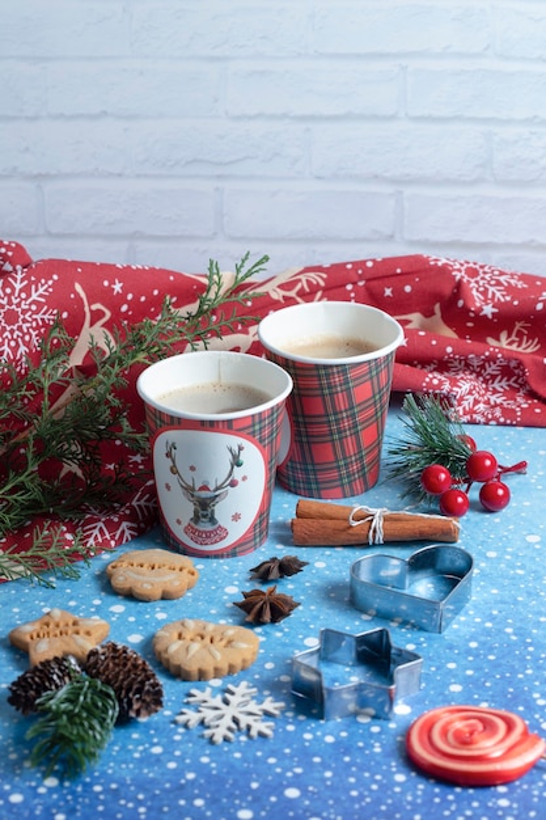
Would the reindeer print cup at pixel x=215, y=448 make it through a 10 cm-wide passage? -> Yes.
The metal star cookie cutter at pixel x=355, y=673 — how long is it? [centimeters] No need to be exact. Digits only. -> 6
Which is bigger, really: the reindeer print cup at pixel x=215, y=448 or the gingerbread cookie at pixel x=204, y=649? -> reindeer print cup
Camera distance of the gingerbread cookie at pixel x=204, y=649? [centimeters] No need to be exact. Digits only. -> 84
